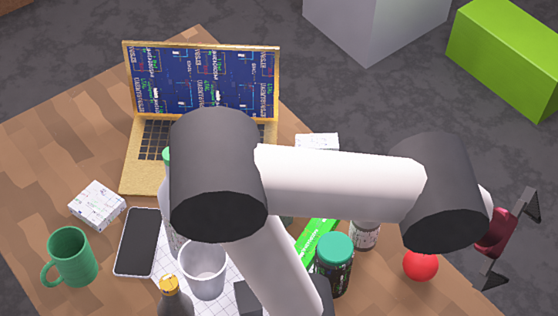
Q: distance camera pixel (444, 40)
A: About 8.9 ft
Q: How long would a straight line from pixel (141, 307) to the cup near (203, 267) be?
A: About 0.4 ft
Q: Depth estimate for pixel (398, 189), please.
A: About 2.6 ft
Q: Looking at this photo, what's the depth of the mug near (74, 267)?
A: About 4.1 ft
